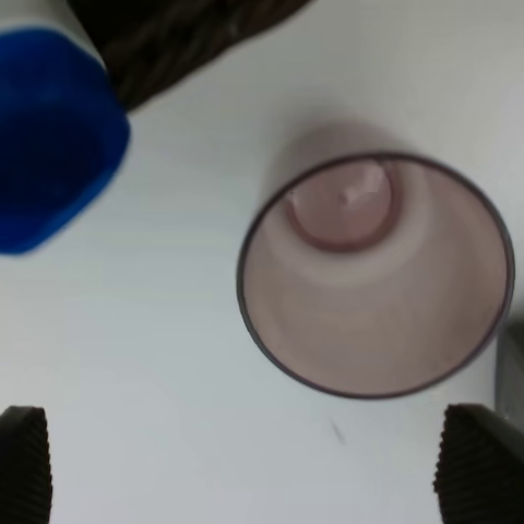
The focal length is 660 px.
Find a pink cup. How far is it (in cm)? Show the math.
Position in the image: (373, 273)
Endpoints: (237, 275), (513, 275)
Size in pixels = 513 − 237 = 276 px
Physical size ≈ 10.9 cm
Depth = focal length × physical size ÷ size in pixels = 660 × 10.9 ÷ 276 = 26.1 cm
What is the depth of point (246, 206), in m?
0.265
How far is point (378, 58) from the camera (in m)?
0.243
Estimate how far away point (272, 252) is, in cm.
26.9
